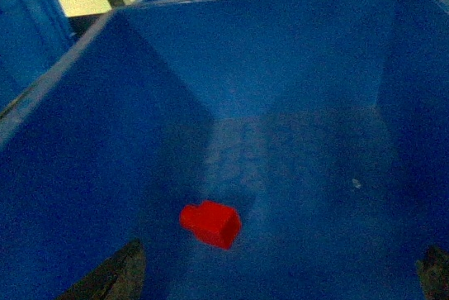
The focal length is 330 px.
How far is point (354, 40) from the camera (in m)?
0.408
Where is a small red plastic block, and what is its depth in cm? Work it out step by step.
Location: (211, 224)
Opposite edges: (180, 212), (239, 232)
Size in the image = √((239 - 180)² + (232 - 212)²) = 62 px
Actual size ≈ 6.3 cm
Depth = focal length × actual size / size in the image = 330 × 6.3 / 62 = 33.5 cm
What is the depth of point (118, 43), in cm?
37.3
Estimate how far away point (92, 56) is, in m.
0.323
